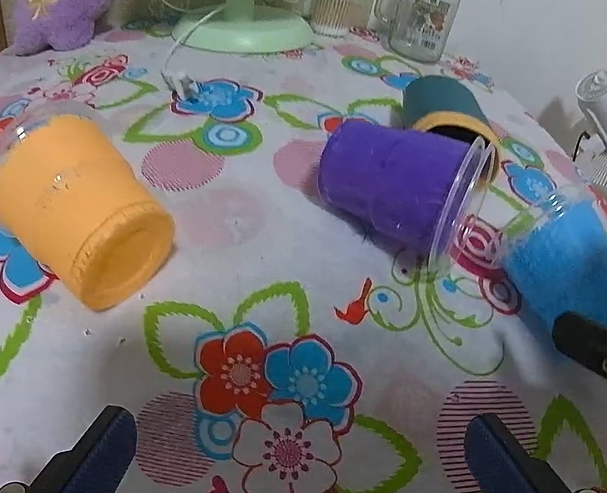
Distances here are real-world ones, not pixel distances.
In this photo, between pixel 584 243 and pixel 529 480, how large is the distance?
5.56 inches

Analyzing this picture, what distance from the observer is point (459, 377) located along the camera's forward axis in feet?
0.555

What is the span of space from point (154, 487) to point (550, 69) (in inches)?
35.23

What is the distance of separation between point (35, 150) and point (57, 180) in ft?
0.070

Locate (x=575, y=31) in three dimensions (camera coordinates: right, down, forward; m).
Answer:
(0.542, -0.457, 0.572)

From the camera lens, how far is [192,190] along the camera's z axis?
22.8 centimetres

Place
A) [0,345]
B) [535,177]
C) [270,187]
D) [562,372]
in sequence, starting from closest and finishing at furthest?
[0,345] < [562,372] < [270,187] < [535,177]

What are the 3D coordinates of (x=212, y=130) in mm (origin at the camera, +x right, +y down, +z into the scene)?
(-65, -85, 274)

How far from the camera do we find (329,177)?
0.205 meters

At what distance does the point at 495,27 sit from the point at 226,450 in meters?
0.749

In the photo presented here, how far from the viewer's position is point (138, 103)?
295mm

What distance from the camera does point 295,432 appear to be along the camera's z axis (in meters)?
0.142

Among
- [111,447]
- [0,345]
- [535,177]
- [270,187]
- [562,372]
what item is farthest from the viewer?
[535,177]

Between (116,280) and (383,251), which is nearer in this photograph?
(116,280)

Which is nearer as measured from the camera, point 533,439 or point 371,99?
point 533,439

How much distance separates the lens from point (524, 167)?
32.8cm

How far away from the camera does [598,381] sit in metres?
0.178

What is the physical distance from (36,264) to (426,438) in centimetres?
20.9

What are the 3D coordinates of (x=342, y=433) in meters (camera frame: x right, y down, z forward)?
(0.016, 0.073, 0.143)

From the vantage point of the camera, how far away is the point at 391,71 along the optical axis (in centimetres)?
42.3

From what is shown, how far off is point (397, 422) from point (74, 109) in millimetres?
203

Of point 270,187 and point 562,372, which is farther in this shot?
point 270,187

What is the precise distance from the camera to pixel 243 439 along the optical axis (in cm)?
13.6
